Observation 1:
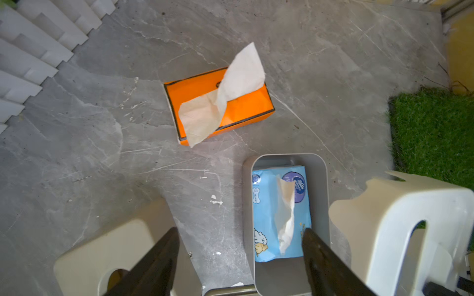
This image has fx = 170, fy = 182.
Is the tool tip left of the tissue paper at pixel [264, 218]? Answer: yes
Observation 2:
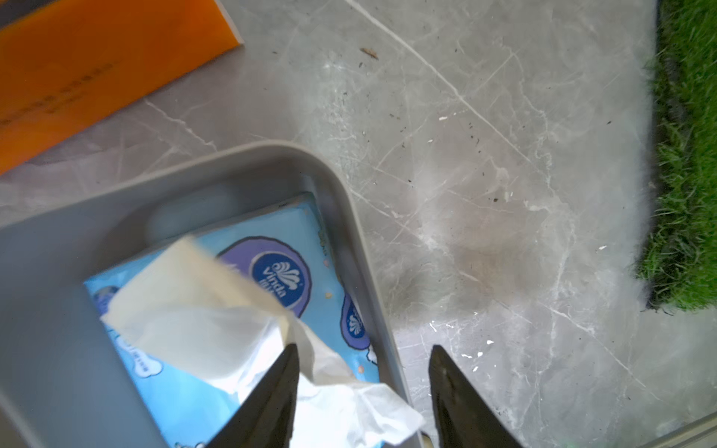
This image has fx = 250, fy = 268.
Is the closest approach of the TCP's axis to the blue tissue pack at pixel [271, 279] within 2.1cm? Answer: no
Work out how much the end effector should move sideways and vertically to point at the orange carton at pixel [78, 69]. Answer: left by 10.9cm; up by 9.2cm
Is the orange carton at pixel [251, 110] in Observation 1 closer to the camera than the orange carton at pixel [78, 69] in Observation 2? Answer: no
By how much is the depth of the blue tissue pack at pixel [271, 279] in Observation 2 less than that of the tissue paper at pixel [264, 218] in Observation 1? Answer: 14.1cm
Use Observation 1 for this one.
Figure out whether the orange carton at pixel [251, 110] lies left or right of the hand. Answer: right
